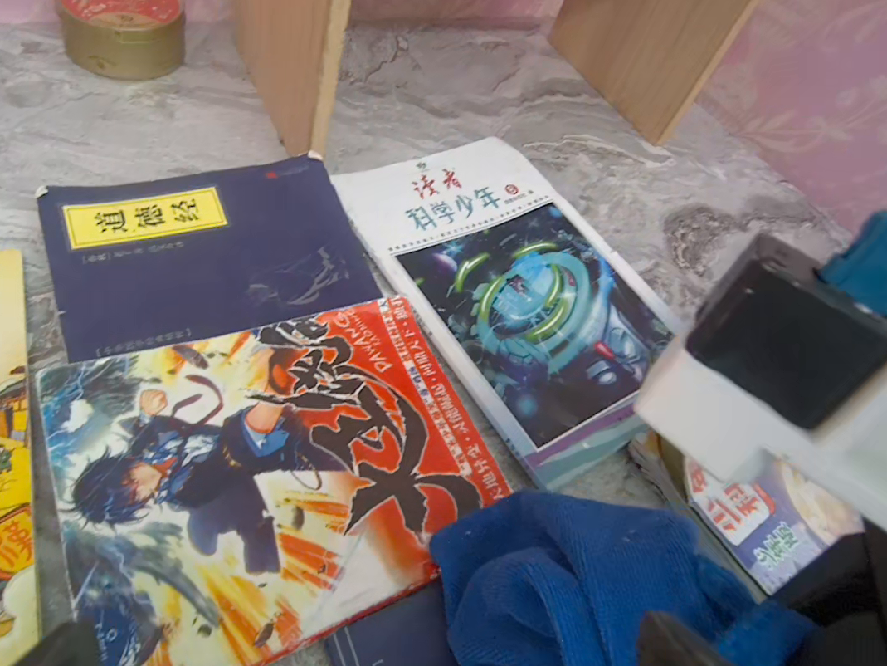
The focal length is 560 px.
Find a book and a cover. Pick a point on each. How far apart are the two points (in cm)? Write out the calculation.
Book: at (548, 325), depth ≈ 38.5 cm
Cover: at (266, 463), depth ≈ 27.0 cm
Offset across the image ≈ 18.4 cm
Depth offset = 38.5 − 27.0 = 11.5 cm
Straight-line distance = √(offset across the image² + depth offset²) = √(18.4² + 11.5²) = 21.7 cm
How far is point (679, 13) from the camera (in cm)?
53.2
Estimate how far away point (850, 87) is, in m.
0.590
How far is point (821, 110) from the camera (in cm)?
61.7
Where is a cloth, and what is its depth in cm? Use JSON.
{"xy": [559, 570], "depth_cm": 18.4}
